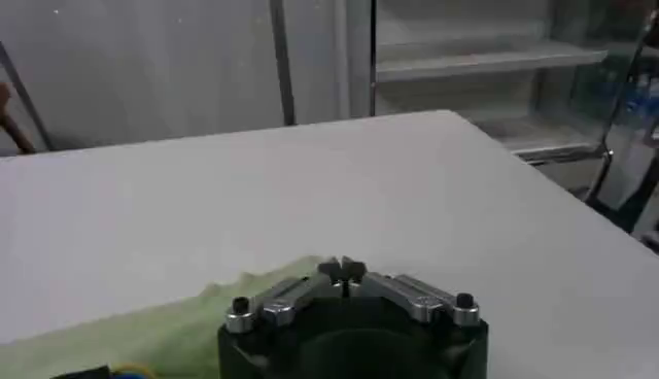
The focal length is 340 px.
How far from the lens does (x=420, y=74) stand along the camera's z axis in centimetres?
120.5

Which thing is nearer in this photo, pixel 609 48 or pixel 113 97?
pixel 609 48

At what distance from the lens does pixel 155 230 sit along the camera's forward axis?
37.7 cm

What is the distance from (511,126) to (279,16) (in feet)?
3.993

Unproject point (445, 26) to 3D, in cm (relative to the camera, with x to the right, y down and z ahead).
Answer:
(49.7, -75.3, 150.6)

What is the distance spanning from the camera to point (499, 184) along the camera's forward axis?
421 millimetres

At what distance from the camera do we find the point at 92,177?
1.612 feet

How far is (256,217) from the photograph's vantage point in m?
0.386

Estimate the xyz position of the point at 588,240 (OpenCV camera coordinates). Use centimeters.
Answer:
(24.7, 4.3, 32.7)

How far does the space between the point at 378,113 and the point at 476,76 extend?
0.485 m

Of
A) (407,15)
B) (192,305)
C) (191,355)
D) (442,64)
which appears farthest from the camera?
(407,15)

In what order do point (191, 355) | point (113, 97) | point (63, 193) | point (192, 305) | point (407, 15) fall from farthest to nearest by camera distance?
point (113, 97)
point (407, 15)
point (63, 193)
point (192, 305)
point (191, 355)

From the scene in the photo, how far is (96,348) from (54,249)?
0.164 meters

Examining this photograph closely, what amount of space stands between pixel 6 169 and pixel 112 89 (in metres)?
1.360

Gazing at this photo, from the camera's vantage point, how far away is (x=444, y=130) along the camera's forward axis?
56.8 centimetres

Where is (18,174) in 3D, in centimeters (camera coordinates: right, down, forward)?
(-47.7, -3.2, 51.0)

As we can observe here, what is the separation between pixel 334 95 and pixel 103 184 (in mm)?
1492

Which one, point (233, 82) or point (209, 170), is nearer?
point (209, 170)

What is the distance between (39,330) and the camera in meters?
0.271

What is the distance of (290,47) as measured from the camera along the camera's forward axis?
1.686 metres

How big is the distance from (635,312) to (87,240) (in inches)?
20.15

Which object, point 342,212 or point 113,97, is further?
point 113,97

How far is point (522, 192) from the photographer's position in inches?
15.91
